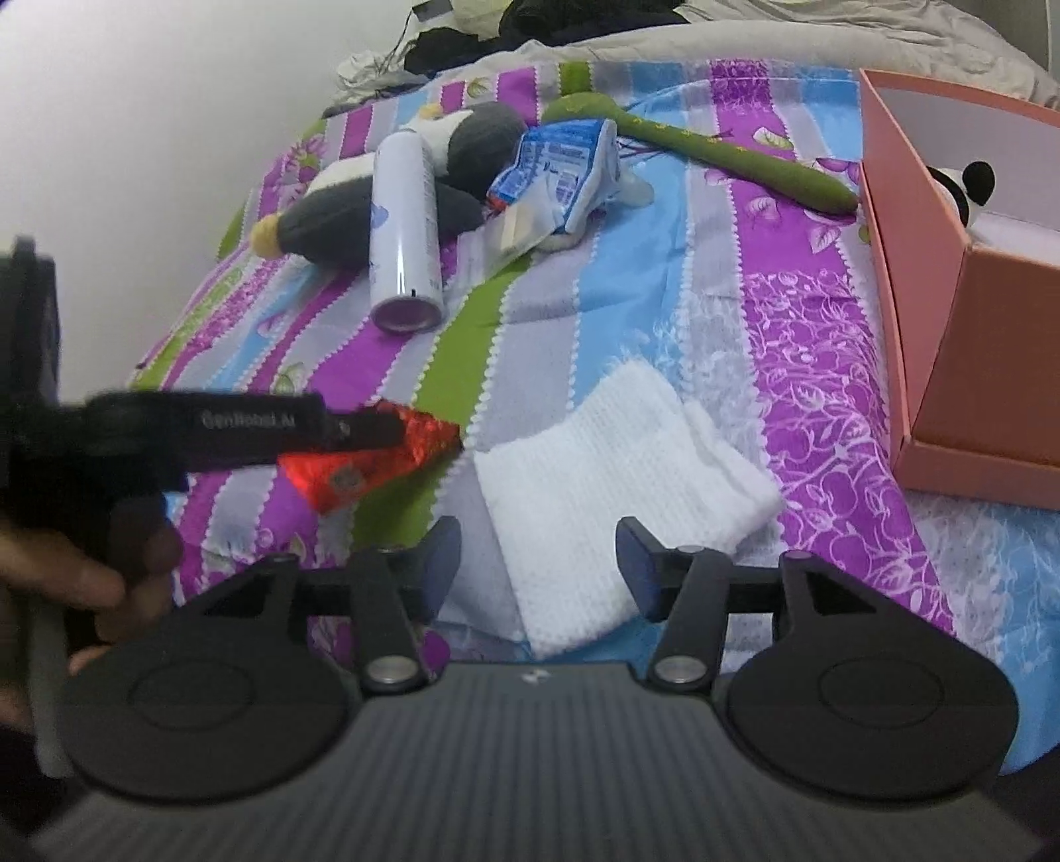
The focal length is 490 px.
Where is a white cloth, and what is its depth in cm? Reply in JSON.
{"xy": [617, 478], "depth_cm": 22.7}
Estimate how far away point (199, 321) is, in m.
0.58
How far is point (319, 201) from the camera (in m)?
0.42
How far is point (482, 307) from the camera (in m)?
0.38
